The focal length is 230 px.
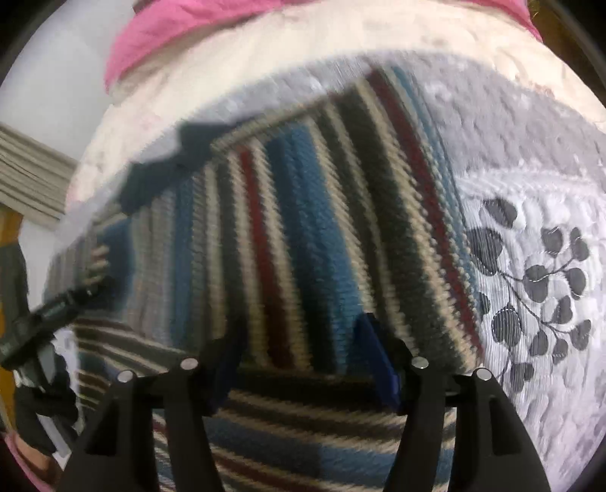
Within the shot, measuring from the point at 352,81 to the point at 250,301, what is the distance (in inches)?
7.10

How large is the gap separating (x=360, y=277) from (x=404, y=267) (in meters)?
0.024

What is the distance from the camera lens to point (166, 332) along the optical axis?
0.532ft

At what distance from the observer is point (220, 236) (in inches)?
6.16

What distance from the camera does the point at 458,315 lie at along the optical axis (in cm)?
8.9

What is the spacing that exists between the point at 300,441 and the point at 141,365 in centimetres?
16.7

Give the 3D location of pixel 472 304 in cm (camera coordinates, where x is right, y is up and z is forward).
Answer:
(8.4, -2.3, 8.9)

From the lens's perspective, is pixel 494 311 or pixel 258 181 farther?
pixel 258 181

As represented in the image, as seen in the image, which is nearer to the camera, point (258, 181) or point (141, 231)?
point (258, 181)

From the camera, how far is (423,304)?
0.317ft

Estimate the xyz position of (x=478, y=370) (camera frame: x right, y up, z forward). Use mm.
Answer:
(66, -42, 61)

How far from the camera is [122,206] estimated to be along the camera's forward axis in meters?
0.231

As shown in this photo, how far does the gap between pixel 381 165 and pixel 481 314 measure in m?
0.098

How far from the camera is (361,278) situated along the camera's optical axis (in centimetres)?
11.6

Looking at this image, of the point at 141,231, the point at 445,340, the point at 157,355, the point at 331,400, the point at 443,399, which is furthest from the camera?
the point at 141,231

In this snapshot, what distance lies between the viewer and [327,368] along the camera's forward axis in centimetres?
11.4

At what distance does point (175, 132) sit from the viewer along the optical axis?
22.2 cm

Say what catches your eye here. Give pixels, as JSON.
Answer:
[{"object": "curtain", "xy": [27, 170]}, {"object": "grey-lilac quilted bedspread", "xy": [530, 197]}, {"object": "plain white wall", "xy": [49, 76]}]
